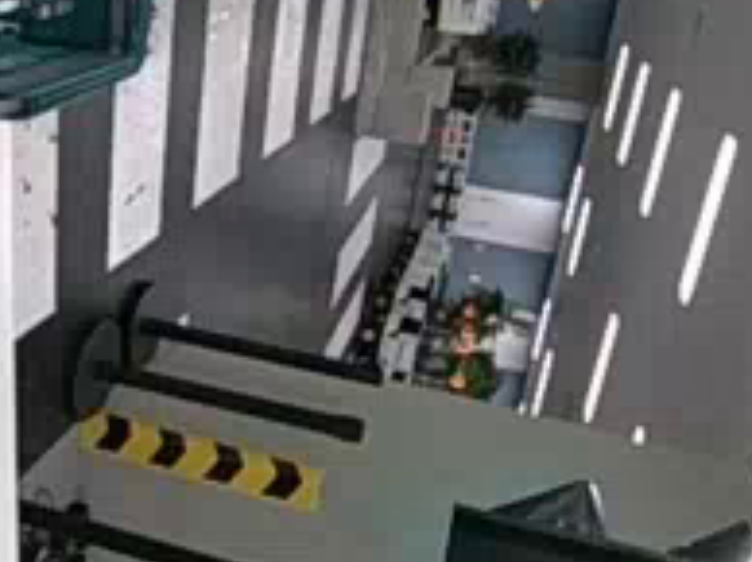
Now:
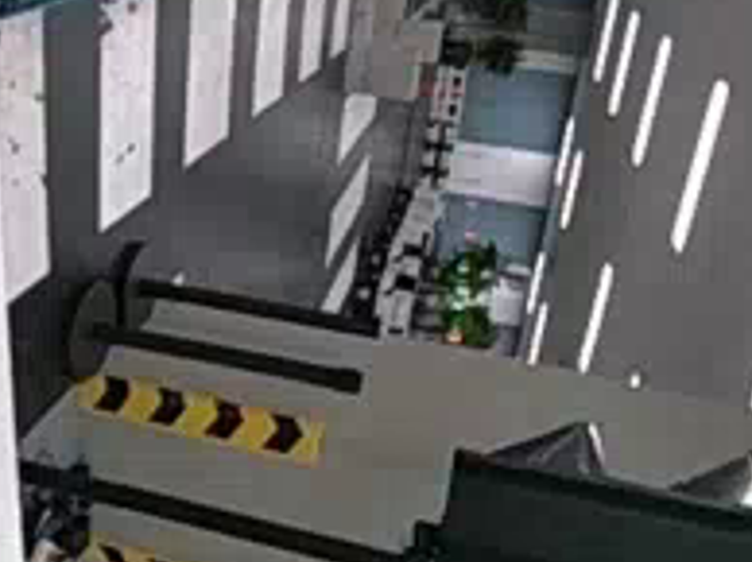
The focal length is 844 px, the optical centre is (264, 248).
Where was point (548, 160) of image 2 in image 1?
[556, 207]
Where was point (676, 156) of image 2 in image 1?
[684, 208]
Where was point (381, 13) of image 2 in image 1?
[393, 58]
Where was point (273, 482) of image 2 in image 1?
[271, 529]
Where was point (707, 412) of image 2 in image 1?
[708, 473]
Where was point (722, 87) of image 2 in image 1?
[731, 141]
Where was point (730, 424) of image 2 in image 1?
[732, 486]
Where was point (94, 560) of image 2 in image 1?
out of view
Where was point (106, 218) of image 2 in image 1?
[114, 258]
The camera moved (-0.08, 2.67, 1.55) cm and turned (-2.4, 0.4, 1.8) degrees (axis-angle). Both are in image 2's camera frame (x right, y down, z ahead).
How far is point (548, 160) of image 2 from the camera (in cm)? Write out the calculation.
In image 1: (556, 207)
Lens distortion: small
Without the rotation = (556, 207) rotated by (2.4, -0.4, -1.8) degrees = (548, 163)
Disparity in y = 163 − 160 = 3 px, too small to triangulate
Estimated depth ≈ 1416.4 cm
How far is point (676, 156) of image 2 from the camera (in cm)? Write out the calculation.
In image 1: (684, 208)
Lens distortion: small
Without the rotation = (684, 208) rotated by (2.4, -0.4, -1.8) degrees = (676, 160)
Disparity in y = 160 − 156 = 4 px, too small to triangulate
Estimated depth ≈ 671.7 cm
